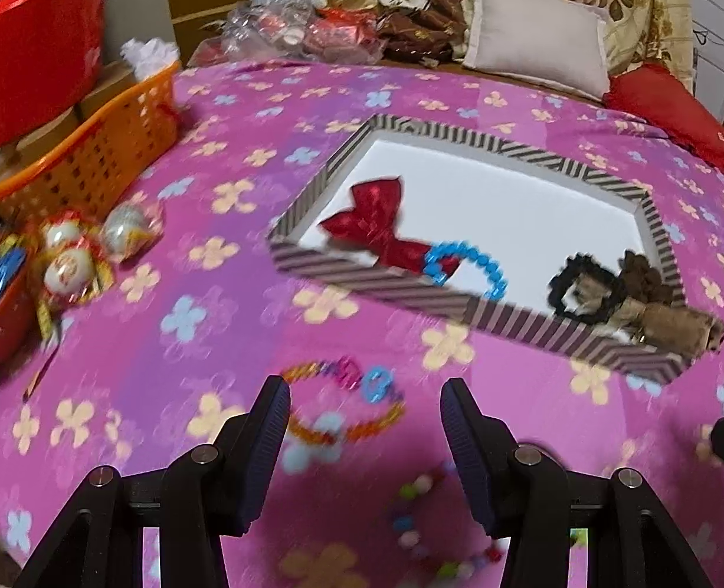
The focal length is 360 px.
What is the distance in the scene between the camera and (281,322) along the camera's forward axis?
249 millimetres

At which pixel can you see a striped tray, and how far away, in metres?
(380, 286), 0.243 metres

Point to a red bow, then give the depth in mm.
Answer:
[374, 222], 278 mm

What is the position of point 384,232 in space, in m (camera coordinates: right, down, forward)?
(0.017, -0.047, 0.271)

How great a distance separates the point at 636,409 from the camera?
0.635 feet

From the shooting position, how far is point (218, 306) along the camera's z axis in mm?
259

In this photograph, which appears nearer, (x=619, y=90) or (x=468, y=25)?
(x=619, y=90)

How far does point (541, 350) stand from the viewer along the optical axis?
0.752ft

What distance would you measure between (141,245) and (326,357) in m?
0.21

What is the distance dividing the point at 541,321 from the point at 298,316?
6.38 inches

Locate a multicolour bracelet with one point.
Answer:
(345,404)

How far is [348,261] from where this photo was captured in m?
0.23

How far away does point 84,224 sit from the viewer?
0.939 ft

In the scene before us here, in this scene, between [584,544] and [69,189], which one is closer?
[584,544]

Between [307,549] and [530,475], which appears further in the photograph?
[307,549]

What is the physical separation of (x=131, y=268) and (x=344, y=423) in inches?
9.52

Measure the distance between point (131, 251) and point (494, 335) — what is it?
1.014 feet

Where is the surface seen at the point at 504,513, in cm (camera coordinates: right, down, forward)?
(3.0, 4.6, 6.2)

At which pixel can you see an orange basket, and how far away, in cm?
[91,151], 29.0 cm

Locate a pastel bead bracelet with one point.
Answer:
(428, 522)

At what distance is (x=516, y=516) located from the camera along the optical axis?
61 mm

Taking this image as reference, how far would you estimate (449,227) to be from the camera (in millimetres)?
304
